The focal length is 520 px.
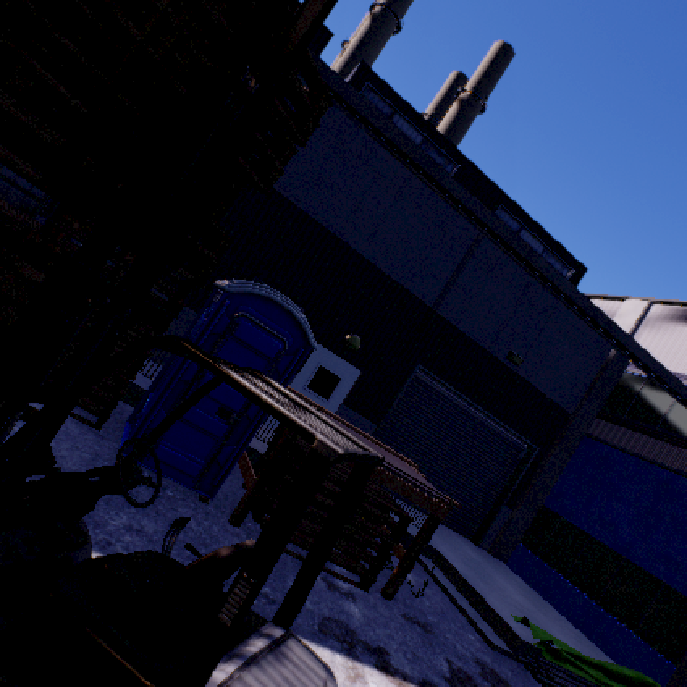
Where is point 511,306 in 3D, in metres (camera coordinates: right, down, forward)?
(4.83, -1.08, 14.96)

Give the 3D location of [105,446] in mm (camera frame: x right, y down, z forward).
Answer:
(-3167, 1372, 6841)

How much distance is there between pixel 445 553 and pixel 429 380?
4789 millimetres

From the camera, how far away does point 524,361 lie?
15.4 metres

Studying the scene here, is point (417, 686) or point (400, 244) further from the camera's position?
point (400, 244)

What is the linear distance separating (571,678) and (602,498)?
6912mm

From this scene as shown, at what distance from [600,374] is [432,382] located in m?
5.62

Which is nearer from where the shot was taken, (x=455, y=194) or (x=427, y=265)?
(x=455, y=194)

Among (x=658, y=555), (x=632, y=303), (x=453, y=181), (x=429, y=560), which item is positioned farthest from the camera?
(x=632, y=303)

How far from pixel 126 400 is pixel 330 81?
626 centimetres

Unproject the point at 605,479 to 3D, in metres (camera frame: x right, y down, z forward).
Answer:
(7.63, 3.95, 15.17)

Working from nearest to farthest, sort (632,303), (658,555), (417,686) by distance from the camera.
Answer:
(417,686)
(658,555)
(632,303)

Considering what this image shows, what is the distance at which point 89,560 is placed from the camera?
2.54 metres

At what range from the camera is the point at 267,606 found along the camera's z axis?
5495 millimetres

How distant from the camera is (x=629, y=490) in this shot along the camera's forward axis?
566 inches

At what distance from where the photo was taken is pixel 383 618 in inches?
282

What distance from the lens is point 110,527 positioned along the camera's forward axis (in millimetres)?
5076

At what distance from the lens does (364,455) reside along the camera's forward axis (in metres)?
2.40

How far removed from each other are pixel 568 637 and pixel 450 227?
10.1 meters

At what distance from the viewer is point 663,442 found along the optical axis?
47.1 ft

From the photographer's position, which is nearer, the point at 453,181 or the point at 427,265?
the point at 453,181

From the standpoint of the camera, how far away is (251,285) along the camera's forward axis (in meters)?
6.97

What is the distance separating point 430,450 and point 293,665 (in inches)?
514
